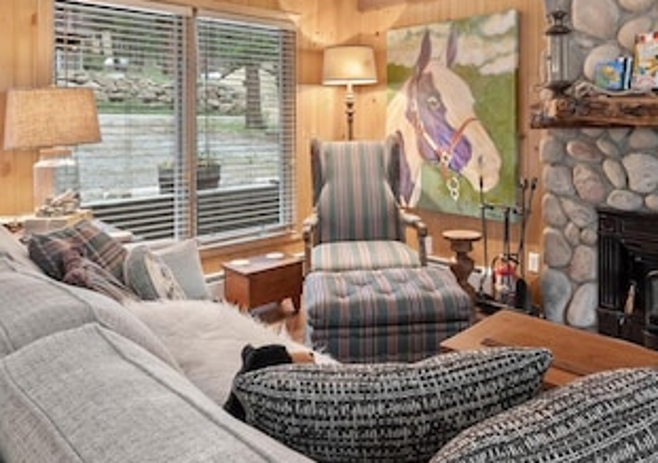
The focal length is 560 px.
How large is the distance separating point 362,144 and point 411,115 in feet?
2.37

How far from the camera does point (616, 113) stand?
2.70 metres

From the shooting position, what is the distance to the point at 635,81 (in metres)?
2.75

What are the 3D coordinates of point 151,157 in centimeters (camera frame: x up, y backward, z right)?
(49, -362, -111)

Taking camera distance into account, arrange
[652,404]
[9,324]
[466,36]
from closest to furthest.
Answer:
1. [652,404]
2. [9,324]
3. [466,36]

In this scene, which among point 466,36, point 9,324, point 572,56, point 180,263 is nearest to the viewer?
point 9,324

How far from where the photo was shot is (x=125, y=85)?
135 inches

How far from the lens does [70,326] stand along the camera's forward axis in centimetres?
109

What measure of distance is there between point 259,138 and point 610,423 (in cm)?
367

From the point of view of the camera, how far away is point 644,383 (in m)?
0.76

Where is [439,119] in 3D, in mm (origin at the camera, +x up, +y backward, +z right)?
(819, -3904, 800)

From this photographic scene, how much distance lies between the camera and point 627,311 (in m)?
2.99

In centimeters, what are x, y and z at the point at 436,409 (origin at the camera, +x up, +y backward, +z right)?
(-23, -80, 15)

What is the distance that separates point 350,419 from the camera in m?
0.78

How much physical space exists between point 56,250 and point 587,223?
265cm

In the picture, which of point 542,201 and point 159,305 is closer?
point 159,305

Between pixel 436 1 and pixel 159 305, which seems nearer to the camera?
pixel 159 305

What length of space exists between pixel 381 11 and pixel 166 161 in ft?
6.66

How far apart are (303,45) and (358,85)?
551 mm

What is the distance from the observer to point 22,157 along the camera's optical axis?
10.3 ft

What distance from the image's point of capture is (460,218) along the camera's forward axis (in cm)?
398

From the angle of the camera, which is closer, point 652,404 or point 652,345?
point 652,404

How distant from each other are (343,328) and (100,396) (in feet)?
5.83
